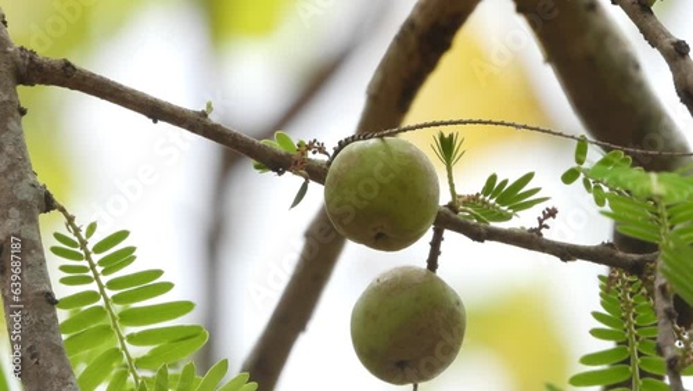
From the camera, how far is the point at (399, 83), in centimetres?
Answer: 39.8 cm
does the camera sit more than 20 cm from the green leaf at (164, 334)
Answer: yes
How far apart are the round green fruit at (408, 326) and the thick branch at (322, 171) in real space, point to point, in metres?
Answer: 0.036 m
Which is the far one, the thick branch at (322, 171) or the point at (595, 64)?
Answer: the point at (595, 64)
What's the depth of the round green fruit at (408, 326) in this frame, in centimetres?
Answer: 29.5 cm
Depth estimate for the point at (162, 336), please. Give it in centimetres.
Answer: 30.5 cm
